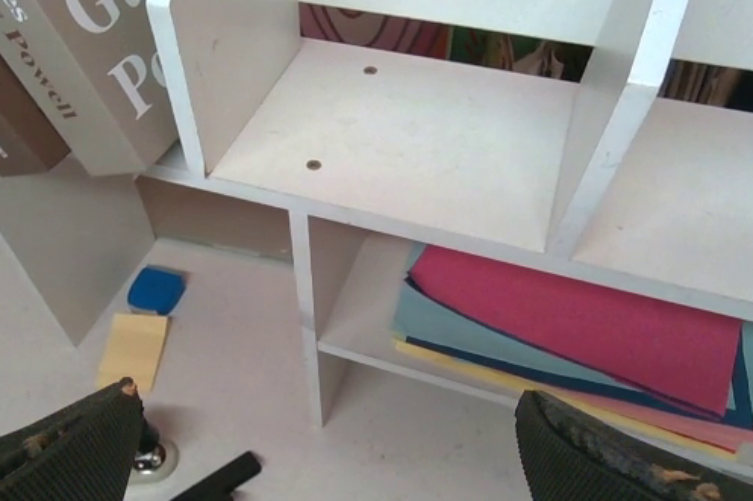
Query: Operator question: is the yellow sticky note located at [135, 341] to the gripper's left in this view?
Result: Yep
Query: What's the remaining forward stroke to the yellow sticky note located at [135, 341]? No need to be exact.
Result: Something like 0.26 meters.
